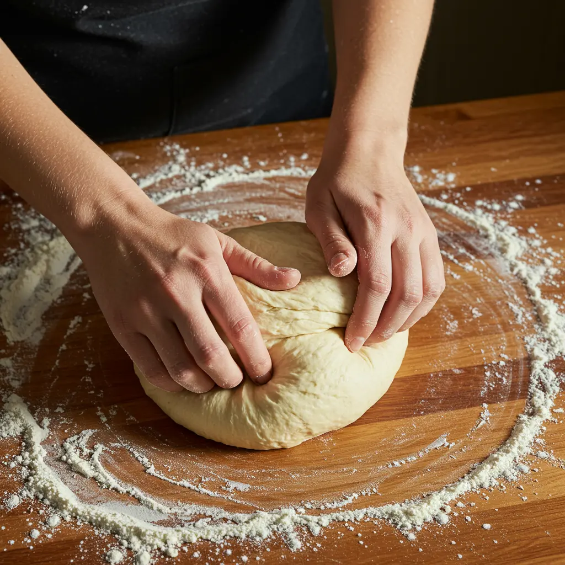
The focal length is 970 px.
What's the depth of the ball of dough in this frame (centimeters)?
78.9cm
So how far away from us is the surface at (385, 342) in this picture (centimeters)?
81.9cm
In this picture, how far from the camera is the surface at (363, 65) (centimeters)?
89.7cm
